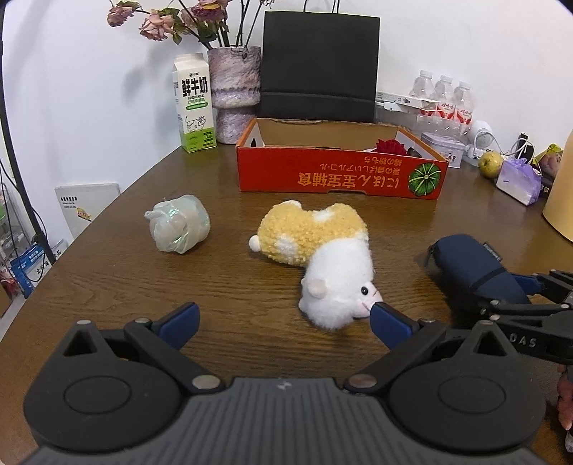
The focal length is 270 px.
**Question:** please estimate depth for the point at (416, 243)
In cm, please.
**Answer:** 30.1 centimetres

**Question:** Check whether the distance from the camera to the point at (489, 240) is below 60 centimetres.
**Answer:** yes

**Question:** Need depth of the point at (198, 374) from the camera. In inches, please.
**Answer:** 2.5 inches

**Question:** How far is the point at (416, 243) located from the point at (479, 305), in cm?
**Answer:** 13.7 centimetres

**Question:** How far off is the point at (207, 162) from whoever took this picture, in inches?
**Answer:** 20.0 inches

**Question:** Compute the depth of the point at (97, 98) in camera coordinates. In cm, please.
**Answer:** 63.9 centimetres

